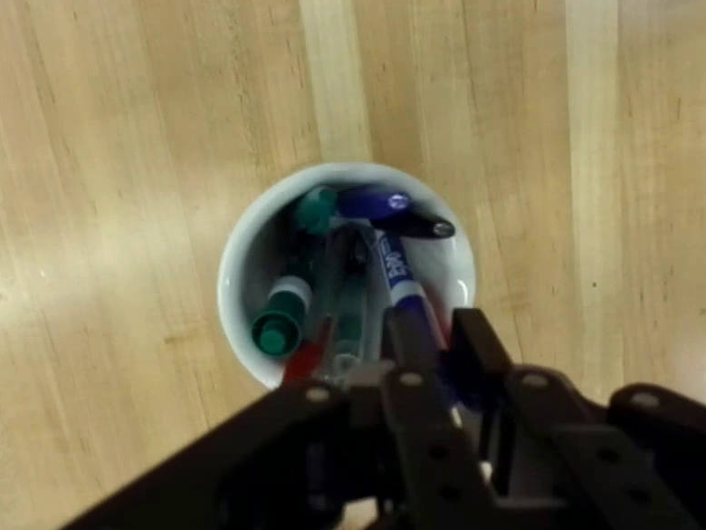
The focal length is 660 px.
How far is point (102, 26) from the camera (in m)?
0.33
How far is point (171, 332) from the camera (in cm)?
38.1
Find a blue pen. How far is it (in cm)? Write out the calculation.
Position in the image: (369, 203)
Opposite edges: (336, 202), (411, 202)
Size in pixels = 411 − 336 = 75 px
Physical size ≈ 2.6 cm
Depth = focal length × physical size ÷ size in pixels = 660 × 2.6 ÷ 75 = 22.9 cm
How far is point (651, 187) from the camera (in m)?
0.36
